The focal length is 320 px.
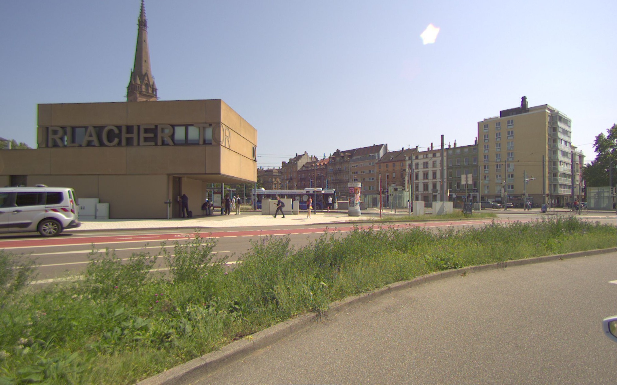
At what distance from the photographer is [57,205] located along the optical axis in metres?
11.7

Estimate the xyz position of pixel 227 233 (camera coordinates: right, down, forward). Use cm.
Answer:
(-332, 146, 1255)

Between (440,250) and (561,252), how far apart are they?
421 cm

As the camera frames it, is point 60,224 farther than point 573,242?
Yes

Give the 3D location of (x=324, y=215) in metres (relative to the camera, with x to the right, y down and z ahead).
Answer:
(1.03, 1.57, 24.69)

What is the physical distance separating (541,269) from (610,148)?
9538cm

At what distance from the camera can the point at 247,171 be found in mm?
27281

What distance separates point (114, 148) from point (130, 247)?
15.1 metres

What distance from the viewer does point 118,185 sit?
68.6ft

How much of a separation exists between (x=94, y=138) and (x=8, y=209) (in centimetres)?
1178

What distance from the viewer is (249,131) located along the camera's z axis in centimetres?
2746

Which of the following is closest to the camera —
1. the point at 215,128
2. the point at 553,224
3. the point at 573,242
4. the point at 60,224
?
the point at 573,242

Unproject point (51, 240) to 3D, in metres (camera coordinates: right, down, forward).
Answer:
(-7.93, 1.35, 9.69)

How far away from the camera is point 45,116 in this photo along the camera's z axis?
21.4 m

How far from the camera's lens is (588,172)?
73654 millimetres

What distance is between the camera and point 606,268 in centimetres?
673

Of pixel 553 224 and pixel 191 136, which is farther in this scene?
pixel 191 136

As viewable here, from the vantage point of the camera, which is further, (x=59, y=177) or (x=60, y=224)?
(x=59, y=177)

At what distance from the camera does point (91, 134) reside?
2112 centimetres

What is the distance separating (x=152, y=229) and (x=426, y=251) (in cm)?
1194

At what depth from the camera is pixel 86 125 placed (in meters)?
21.1

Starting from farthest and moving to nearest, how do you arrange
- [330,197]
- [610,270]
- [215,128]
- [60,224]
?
1. [330,197]
2. [215,128]
3. [60,224]
4. [610,270]

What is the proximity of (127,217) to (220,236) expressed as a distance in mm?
11497
